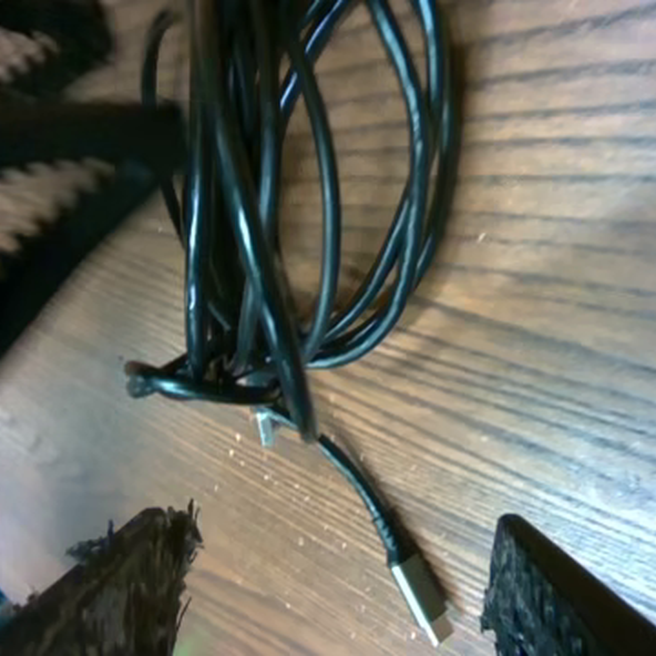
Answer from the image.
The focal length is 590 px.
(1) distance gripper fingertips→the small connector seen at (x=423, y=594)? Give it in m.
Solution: 0.113 m
